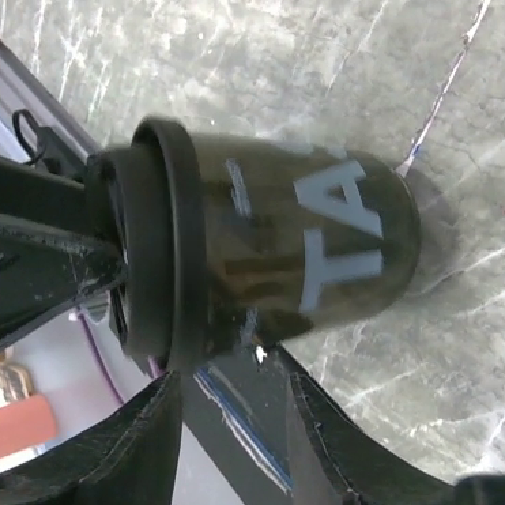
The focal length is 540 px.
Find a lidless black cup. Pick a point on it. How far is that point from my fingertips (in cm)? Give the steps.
Where the fingertips would meet: pixel (231, 386), depth ≈ 14.9 cm
Lidless black cup: pixel (260, 241), depth ≈ 15.9 cm
Ahead = object depth - fingertip depth = 15.9 - 14.9 = 1.0 cm
Right of the fingertips ≈ 0.8 cm
Down from the fingertips ≈ -4.2 cm
Total distance = sqrt(ahead^2 + right^2 + down^2) = sqrt(1.0^2 + 0.8^2 + (-4.2)^2) = 4.4 cm
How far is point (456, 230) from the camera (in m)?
0.20
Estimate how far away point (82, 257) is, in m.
0.17
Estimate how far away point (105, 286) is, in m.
0.18
